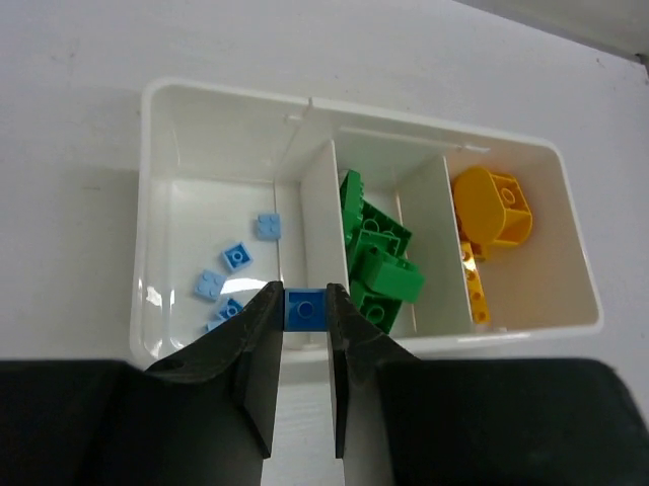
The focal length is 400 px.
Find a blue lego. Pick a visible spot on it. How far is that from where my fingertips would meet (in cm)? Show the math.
Where the fingertips would meet: at (311, 291), depth ≈ 14.9 cm
Blue lego: at (305, 309), depth ≈ 14.5 cm
Forward = object depth - fingertip depth = 14.5 - 14.9 = -0.4 cm
Right of the fingertips ≈ -0.2 cm
Down from the fingertips ≈ 0.6 cm
Total distance = sqrt(forward^2 + right^2 + down^2) = sqrt((-0.4)^2 + (-0.2)^2 + 0.6^2) = 0.7 cm
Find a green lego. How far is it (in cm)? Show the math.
Pixel: (390, 275)
Opposite edges: (361, 264), (421, 287)
Size in pixels = sqrt((421 - 361)^2 + (287 - 264)^2) = 64 px
Actual size ≈ 4.2 cm
Depth = focal length * actual size / size in pixels = 400 * 4.2 / 64 = 26.2 cm
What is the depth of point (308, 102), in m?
0.22
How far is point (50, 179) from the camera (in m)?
0.25
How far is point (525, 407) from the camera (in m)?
0.03
